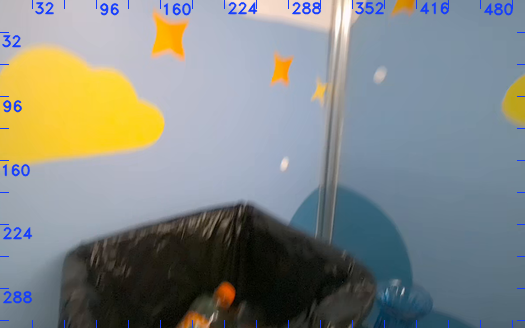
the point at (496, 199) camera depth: 22.1 in
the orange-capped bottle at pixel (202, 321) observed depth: 16.3 in
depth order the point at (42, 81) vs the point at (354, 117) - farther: the point at (354, 117)
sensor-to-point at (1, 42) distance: 12.8 in
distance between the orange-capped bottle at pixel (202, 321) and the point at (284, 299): 5.0 in
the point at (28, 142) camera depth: 13.9 in
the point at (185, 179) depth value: 20.3 in
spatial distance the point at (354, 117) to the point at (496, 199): 12.6 in
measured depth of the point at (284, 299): 16.8 in
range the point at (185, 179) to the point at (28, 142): 9.0 in
